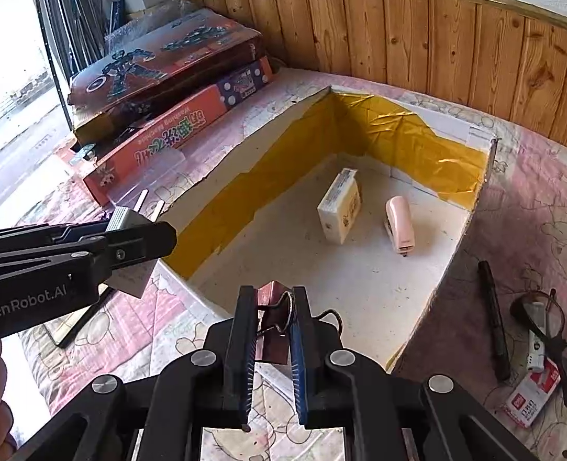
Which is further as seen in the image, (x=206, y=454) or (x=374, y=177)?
(x=374, y=177)

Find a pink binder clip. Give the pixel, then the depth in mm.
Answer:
[274, 329], 115 mm

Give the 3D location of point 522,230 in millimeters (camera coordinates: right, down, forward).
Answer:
(306, 5, 329)

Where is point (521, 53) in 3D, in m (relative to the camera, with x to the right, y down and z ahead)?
(0.415, -0.294, 0.376)

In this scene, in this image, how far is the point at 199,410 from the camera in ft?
0.222

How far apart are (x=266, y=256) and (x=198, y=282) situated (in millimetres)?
84

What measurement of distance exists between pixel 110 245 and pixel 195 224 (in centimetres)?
18.5

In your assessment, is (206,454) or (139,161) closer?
(206,454)

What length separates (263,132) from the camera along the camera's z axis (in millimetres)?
340

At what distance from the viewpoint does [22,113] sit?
2612mm

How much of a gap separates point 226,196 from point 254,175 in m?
0.043

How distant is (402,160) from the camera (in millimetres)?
392

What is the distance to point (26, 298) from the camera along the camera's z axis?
0.073 m

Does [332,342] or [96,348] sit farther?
[96,348]

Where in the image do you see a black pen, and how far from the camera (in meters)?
(495, 318), 0.264 meters

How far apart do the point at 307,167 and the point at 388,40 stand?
360 millimetres

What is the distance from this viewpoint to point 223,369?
0.080 m

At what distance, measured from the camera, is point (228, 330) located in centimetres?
9.6

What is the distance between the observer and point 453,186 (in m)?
0.357
